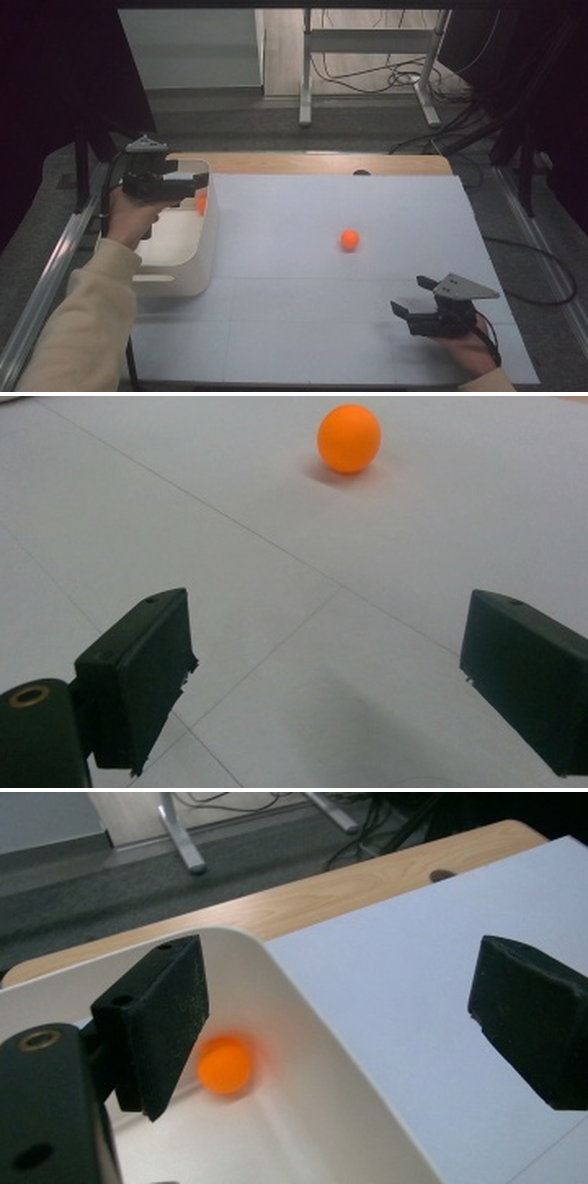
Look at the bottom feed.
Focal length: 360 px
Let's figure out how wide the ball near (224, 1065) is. 3.8 centimeters
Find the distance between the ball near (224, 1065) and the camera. 26.5 centimeters
